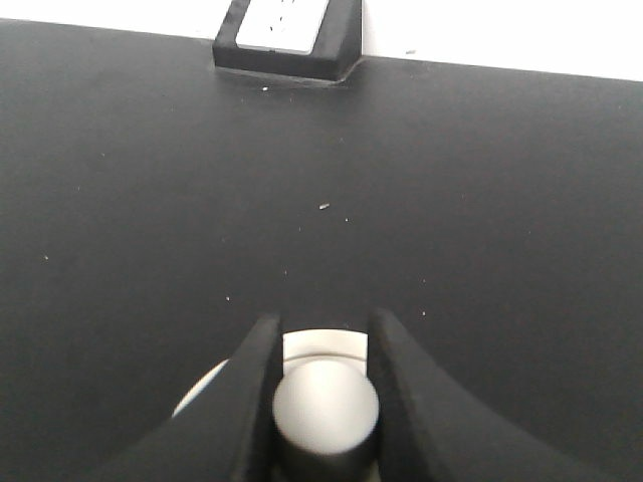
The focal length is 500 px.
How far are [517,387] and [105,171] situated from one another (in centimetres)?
32.4

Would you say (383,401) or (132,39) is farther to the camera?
(132,39)

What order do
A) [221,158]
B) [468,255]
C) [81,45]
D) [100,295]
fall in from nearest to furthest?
[100,295], [468,255], [221,158], [81,45]

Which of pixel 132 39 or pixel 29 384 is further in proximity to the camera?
pixel 132 39

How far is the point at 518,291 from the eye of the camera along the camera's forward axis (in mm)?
276

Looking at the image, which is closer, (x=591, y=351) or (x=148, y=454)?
(x=148, y=454)

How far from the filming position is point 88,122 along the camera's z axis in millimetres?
459

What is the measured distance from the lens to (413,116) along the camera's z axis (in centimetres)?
45.8

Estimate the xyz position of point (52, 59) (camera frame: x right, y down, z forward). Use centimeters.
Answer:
(-32.2, -19.8, 60.0)

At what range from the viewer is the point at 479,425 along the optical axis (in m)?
0.07

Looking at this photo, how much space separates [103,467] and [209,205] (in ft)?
0.96

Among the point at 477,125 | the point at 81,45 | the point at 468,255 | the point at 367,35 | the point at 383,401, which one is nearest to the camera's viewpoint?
the point at 383,401

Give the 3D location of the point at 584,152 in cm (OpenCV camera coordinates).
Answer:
(21.1, -5.8, 40.1)

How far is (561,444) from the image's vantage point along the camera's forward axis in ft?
0.67

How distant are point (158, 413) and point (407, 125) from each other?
32.1 centimetres

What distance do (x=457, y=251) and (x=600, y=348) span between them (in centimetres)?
9.2

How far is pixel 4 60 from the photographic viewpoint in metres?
0.60

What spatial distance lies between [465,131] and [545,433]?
0.28 metres

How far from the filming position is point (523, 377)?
0.23 m

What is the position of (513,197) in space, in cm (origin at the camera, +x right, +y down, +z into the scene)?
(13.6, -1.9, 35.1)

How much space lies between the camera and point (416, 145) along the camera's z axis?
41.6cm

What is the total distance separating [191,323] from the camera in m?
0.26

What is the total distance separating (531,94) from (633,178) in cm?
15.7
